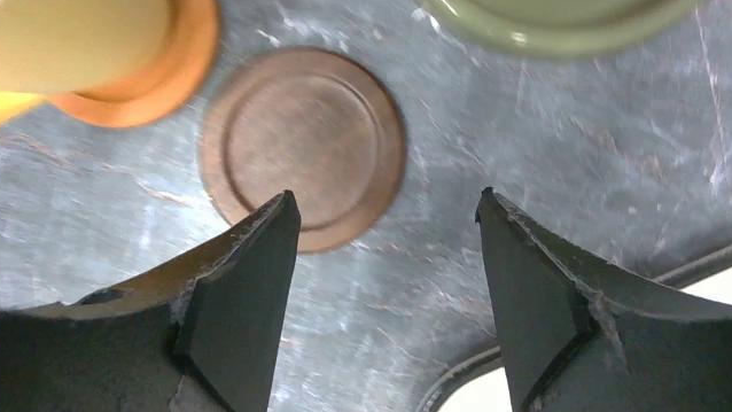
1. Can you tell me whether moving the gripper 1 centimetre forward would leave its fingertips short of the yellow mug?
yes
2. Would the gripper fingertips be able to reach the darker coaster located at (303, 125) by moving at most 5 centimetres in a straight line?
no
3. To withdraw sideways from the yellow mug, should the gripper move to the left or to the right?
right
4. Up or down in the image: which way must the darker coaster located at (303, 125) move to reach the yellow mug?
up
